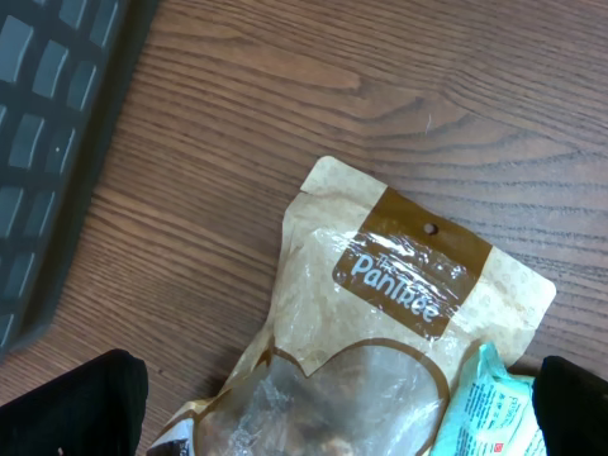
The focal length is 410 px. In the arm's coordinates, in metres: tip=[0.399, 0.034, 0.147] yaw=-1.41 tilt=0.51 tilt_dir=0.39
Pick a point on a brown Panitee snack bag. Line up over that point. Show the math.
Brown Panitee snack bag: pixel (398, 291)
Where the gripper would land: (364, 301)
Gap right in the image ~ 0.018 m
Gap up in the image ~ 0.005 m
Image right, in the arm's axes = (cos(yaw), sin(yaw)) = (cos(-1.41), sin(-1.41)) = (0.160, -0.987)
Image up, in the arm's axes = (-sin(yaw), cos(yaw)) = (0.987, 0.160)
Move = gap right * image right + gap up * image up = 0.018 * (0.160, -0.987) + 0.005 * (0.987, 0.160) = (0.008, -0.017) m
New position = tip + move = (0.399, 0.034) + (0.008, -0.017) = (0.407, 0.017) m
Length of the move = sqrt(0.008**2 + (-0.017)**2) = 0.019 m
Lined up already (within 0.02 m)? 0.019 < 0.02, so yes
